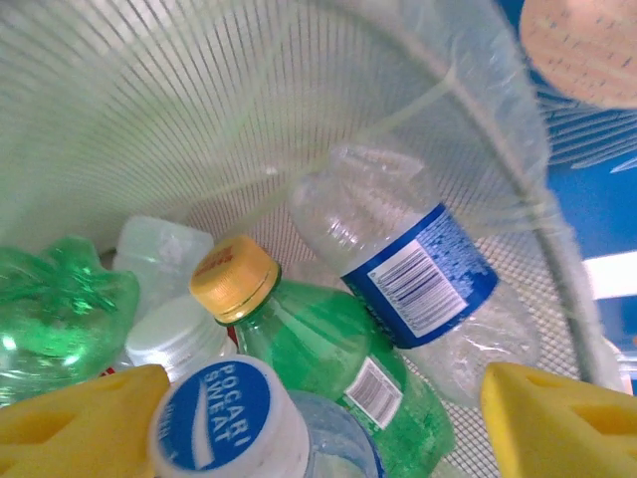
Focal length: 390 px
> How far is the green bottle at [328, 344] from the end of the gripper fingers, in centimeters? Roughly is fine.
6 cm
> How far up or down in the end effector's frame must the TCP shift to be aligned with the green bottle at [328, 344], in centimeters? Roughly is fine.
3 cm down
